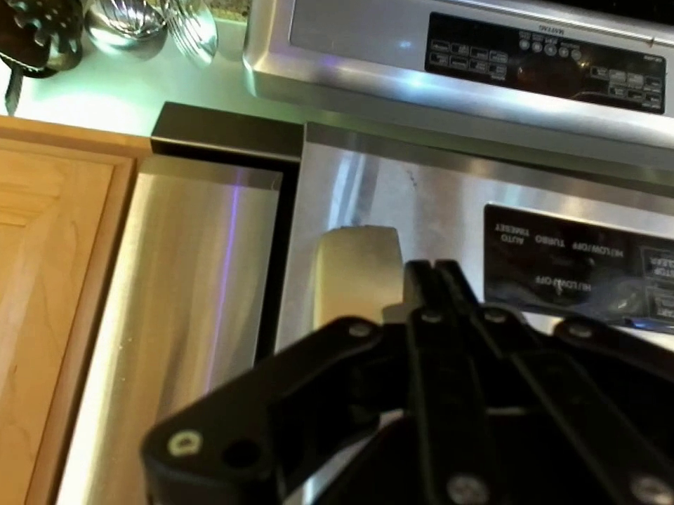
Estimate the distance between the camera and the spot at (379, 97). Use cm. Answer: 62.8
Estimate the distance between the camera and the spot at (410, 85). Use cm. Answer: 62.2
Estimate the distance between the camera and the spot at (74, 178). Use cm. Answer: 33.4
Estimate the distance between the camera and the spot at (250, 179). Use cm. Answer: 27.4
